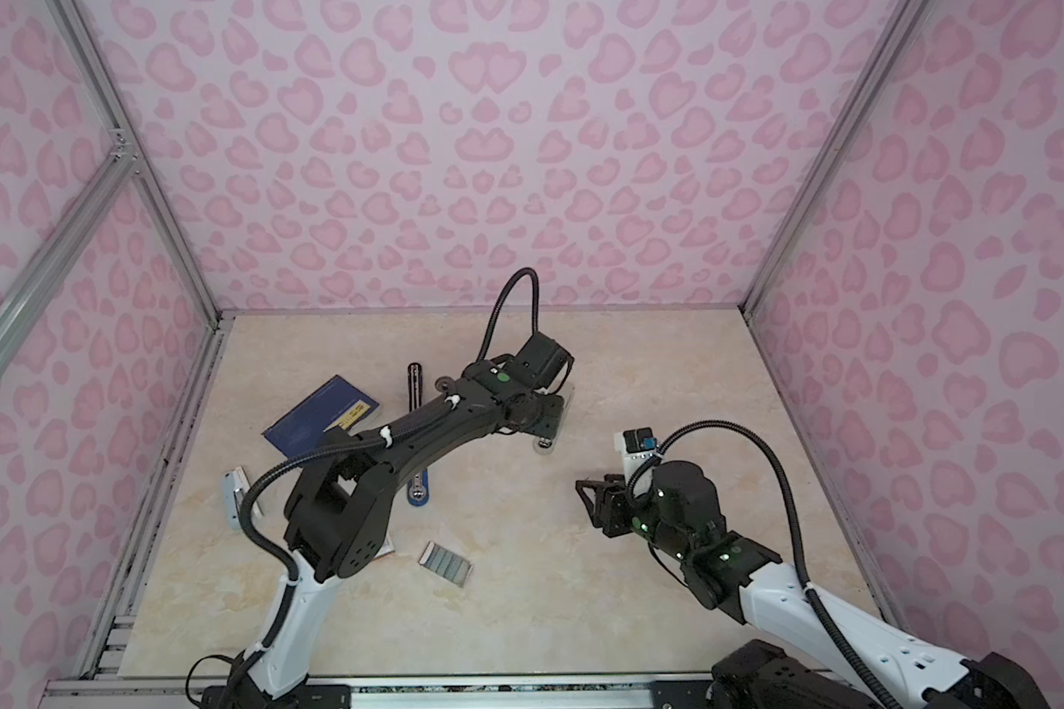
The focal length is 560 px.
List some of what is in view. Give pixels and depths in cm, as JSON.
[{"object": "staple tray with staples", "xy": [437, 558], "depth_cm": 88.4}, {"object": "aluminium diagonal frame bar", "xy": [114, 175], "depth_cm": 87.6}, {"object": "dark blue booklet", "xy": [343, 405], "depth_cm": 106.1}]
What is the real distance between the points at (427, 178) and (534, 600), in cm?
73.5
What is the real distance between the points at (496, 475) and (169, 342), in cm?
68.5
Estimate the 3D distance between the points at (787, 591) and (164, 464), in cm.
99.2
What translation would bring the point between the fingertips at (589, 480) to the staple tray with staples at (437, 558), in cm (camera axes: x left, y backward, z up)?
23.2, -2.4, -12.8
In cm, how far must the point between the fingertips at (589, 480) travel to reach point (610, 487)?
9.0
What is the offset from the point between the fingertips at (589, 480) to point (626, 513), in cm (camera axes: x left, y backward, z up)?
-2.4, 10.6, -2.1
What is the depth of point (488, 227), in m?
1.11
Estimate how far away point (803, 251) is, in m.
1.10
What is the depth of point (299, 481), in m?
0.55
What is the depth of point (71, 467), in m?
0.83
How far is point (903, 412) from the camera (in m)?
0.88
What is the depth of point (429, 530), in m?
0.92
